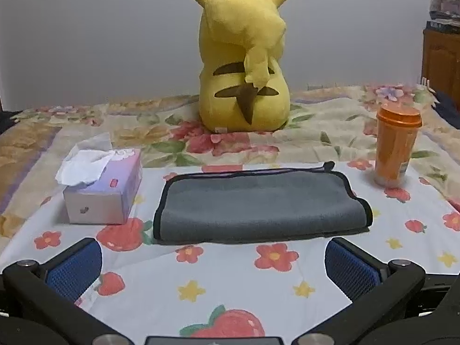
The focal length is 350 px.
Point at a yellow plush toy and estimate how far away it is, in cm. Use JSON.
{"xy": [244, 93], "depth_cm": 79.1}
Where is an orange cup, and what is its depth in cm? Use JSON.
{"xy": [400, 122], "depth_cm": 50.3}
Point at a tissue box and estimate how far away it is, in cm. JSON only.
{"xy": [104, 200], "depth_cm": 47.0}
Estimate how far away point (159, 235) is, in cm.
44.3
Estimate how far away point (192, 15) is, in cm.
169.1
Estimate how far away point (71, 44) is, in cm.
170.4
